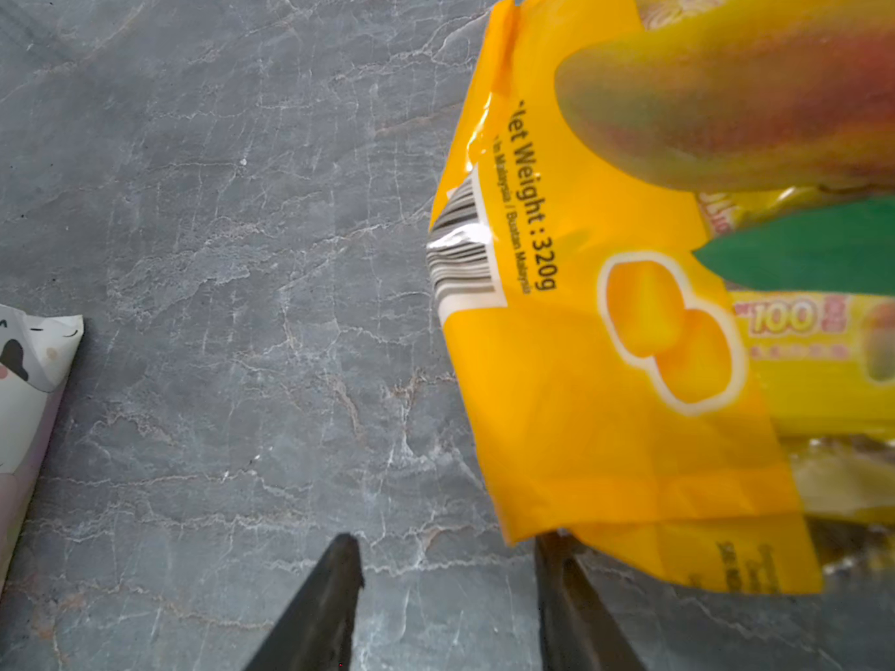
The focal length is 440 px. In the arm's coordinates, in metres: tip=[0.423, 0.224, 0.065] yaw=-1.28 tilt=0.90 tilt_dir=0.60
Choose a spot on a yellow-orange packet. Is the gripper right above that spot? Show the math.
Yellow-orange packet: pixel (600, 380)
Going straight down, the gripper lands at: (495, 538)
Offset right in the picture ≈ 0.037 m
Offset up in the picture ≈ 0.033 m
Picture right, in the arm's axes = (cos(yaw), sin(yaw)) = (cos(-1.28), sin(-1.28)) = (0.287, -0.958)
Picture up, in the arm's axes = (-sin(yaw), cos(yaw)) = (0.958, 0.287)
Move = offset right × picture right + offset up × picture up = 0.037 × (0.287, -0.958) + 0.033 × (0.958, 0.287) = (0.042, -0.026) m
New position = tip + move = (0.423, 0.224) + (0.042, -0.026) = (0.465, 0.198) m
Distance to move = √(0.042² + (-0.026)²) = 0.049 m
Lined up (within 0.02 m)? 0.049 ≥ 0.02, so no
